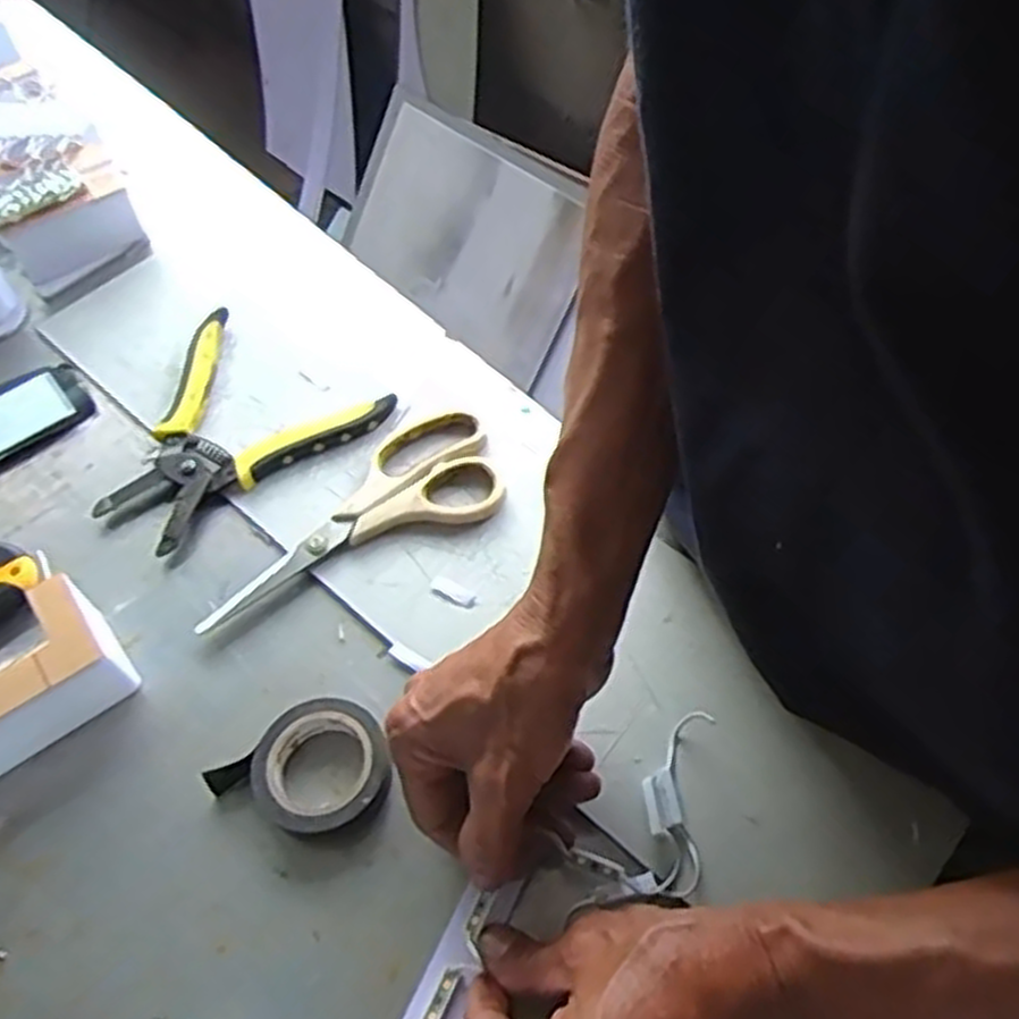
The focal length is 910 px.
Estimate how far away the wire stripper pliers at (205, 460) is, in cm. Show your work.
Edge pixels: (226, 307), (106, 518)
Actual size across the line of sight ≈ 14.4 cm
Size in the image = √((226 − 106)² + (518 − 307)²) = 243 px
Depth = focal length × actual size ÷ size in the image = 910 × 14.4 ÷ 243 = 53.9 cm
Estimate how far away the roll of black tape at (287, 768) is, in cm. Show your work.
Edge pixels: (217, 796), (348, 699)
Actual size across the line of sight ≈ 7.6 cm
Size in the image = √((348 − 217)² + (796 − 699)²) = 163 px
Depth = focal length × actual size ÷ size in the image = 910 × 7.6 ÷ 163 = 42.4 cm
